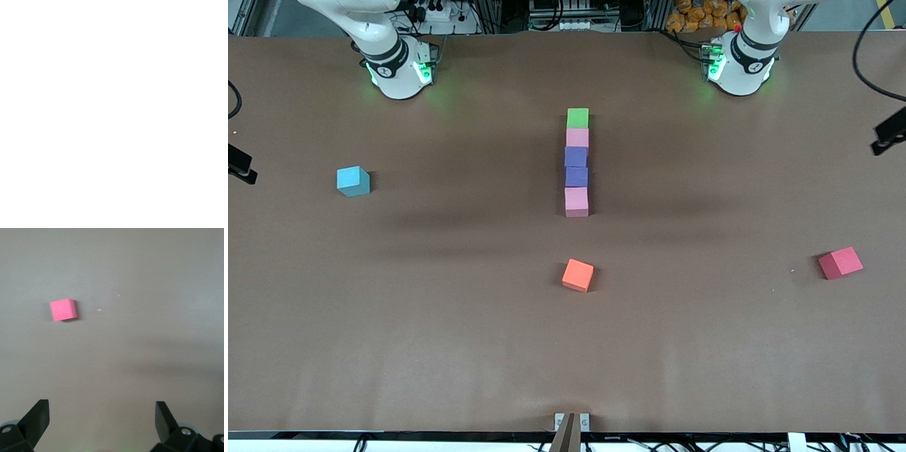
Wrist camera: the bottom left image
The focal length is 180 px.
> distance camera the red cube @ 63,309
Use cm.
54.7 centimetres
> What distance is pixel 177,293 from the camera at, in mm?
590 millimetres
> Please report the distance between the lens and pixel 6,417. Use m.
0.669 metres
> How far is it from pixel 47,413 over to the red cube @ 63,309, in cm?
43.7 centimetres
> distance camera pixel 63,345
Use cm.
62.4 centimetres
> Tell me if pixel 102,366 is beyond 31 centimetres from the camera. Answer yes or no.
yes
